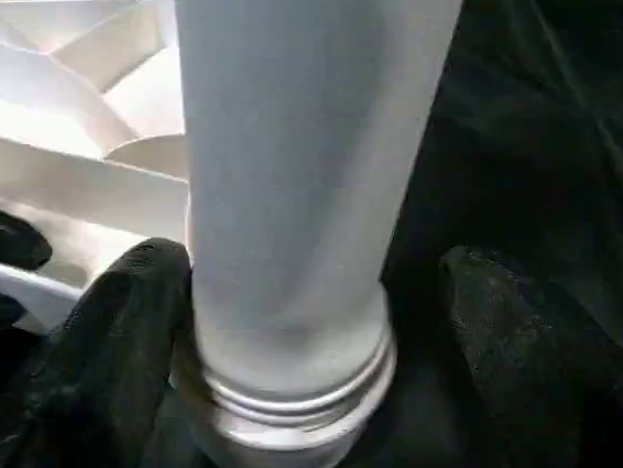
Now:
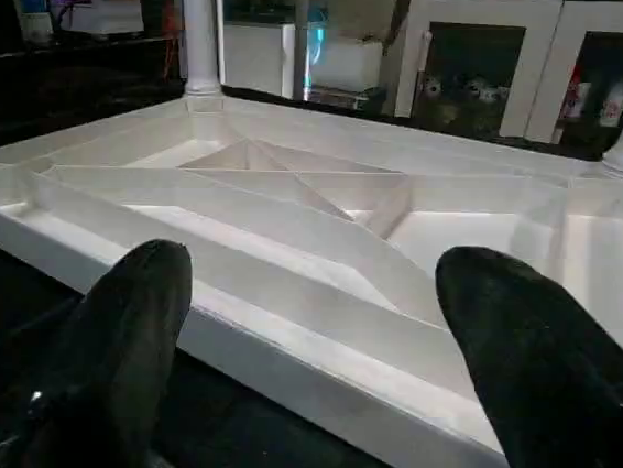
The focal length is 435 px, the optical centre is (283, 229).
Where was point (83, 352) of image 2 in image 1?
on the gripper
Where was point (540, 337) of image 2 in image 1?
on the gripper
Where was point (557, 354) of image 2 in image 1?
on the gripper
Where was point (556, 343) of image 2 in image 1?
on the gripper
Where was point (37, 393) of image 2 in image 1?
on the gripper
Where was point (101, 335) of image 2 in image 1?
on the gripper
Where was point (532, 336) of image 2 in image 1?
on the gripper
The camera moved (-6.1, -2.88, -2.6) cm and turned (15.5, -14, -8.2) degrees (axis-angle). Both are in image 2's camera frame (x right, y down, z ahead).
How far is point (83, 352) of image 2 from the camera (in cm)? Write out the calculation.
Match in image 1: it moves with the camera, so can't triangulate
Depth ≈ 6.1 cm
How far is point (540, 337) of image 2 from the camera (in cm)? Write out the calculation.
Match in image 1: it moves with the camera, so can't triangulate
Depth ≈ 6.8 cm
